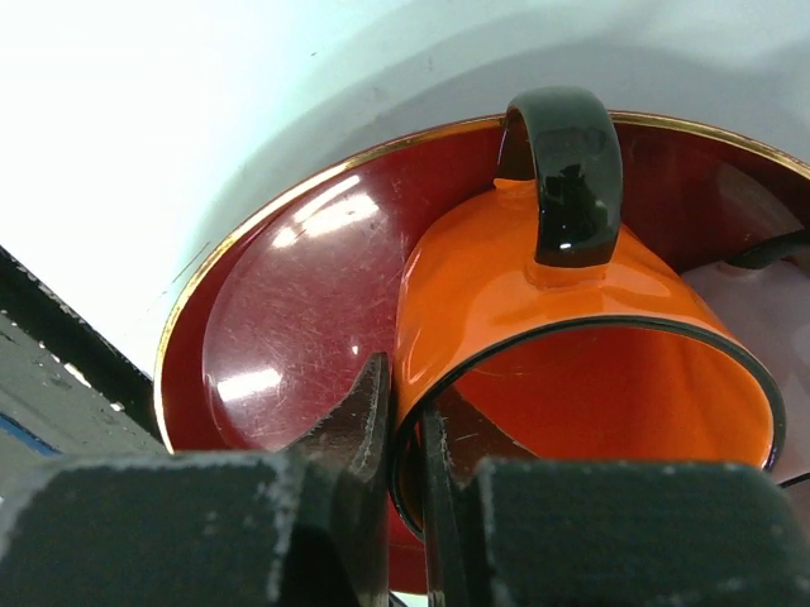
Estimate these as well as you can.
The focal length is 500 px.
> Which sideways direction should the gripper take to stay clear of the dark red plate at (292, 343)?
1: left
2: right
2
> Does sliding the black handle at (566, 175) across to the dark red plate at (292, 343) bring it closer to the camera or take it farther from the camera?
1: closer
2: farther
2
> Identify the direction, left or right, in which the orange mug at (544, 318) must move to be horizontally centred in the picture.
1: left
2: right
1
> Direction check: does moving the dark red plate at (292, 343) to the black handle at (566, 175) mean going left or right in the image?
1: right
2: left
1
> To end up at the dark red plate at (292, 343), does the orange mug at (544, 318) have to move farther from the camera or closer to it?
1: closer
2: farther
2
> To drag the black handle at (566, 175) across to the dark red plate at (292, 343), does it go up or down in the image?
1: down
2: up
1
